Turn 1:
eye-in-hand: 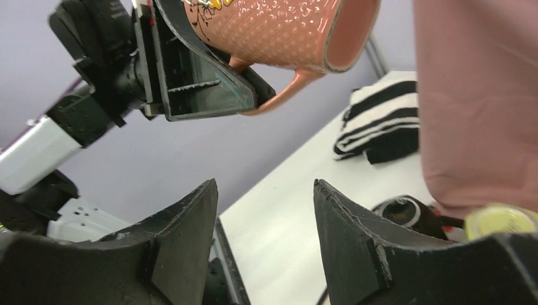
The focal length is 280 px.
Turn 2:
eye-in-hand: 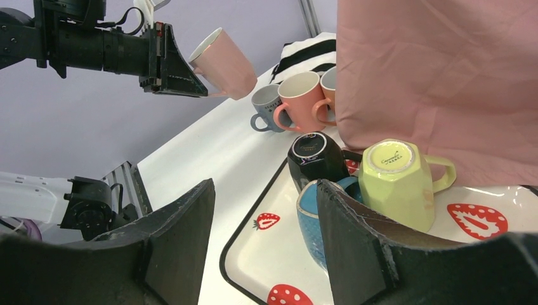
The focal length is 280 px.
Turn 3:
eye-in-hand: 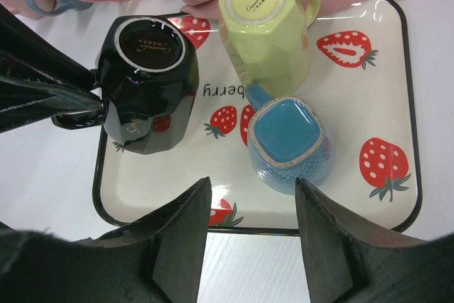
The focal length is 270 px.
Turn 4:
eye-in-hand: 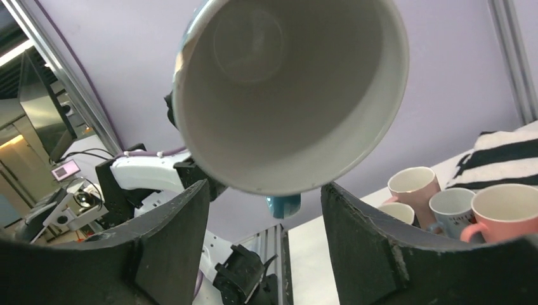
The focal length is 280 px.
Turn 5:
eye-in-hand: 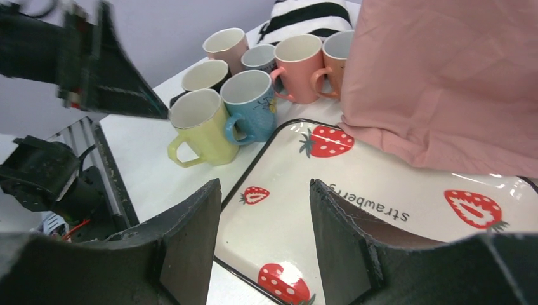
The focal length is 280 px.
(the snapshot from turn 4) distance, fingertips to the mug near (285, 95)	5 cm
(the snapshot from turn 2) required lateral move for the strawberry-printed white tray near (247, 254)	Left
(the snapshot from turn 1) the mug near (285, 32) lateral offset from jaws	1 cm right
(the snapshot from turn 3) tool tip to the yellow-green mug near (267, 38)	12 cm
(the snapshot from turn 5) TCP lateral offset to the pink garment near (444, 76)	23 cm right
